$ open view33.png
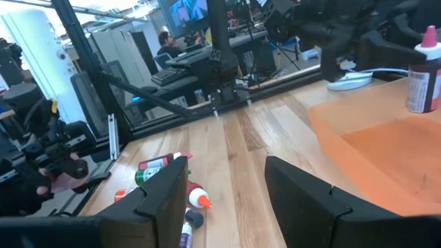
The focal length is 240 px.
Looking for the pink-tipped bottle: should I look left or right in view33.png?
right
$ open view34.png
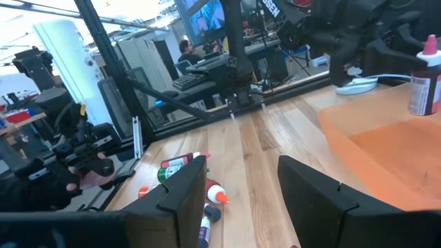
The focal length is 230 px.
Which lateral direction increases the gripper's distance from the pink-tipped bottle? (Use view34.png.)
left
